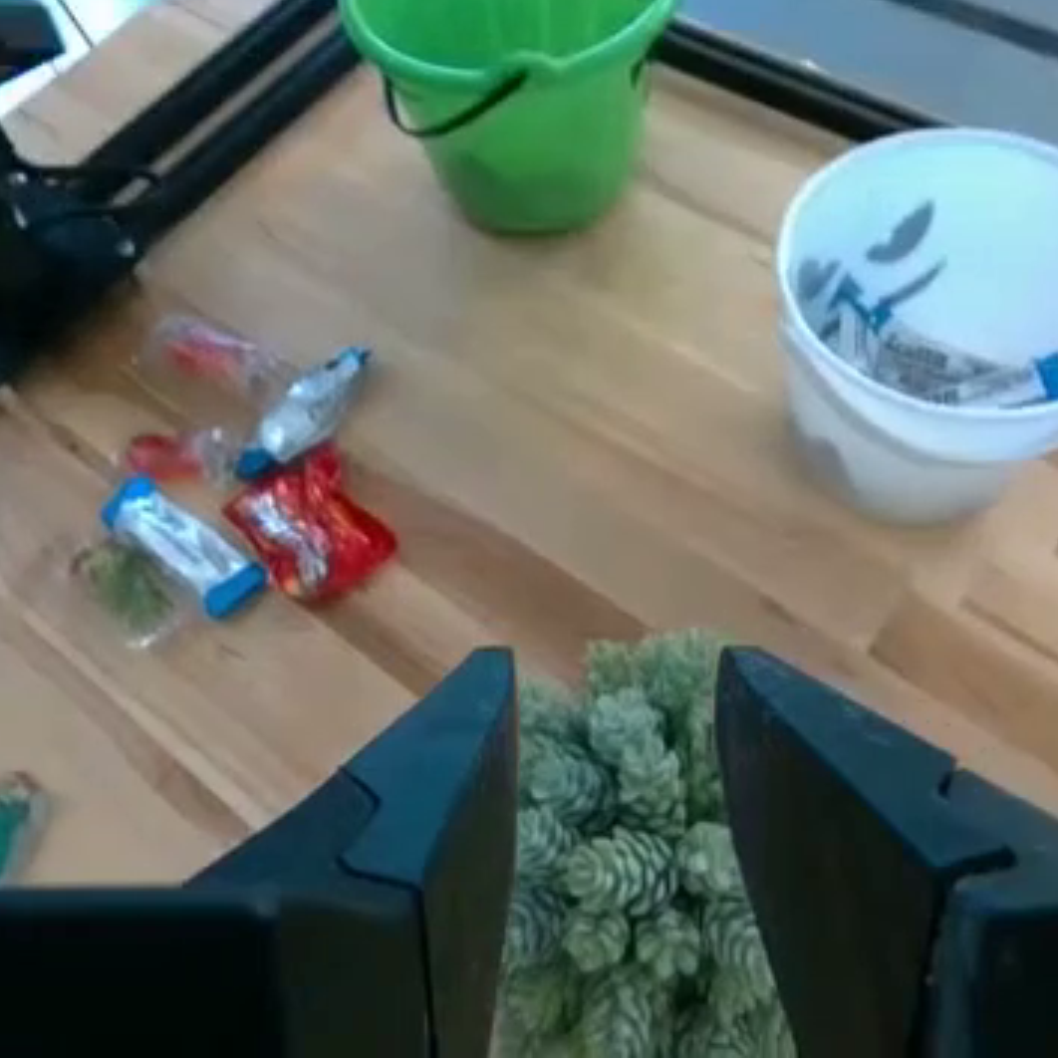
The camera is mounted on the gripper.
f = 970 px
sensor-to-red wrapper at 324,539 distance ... 47 cm.
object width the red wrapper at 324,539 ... 5 cm.
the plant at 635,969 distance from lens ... 27 cm.
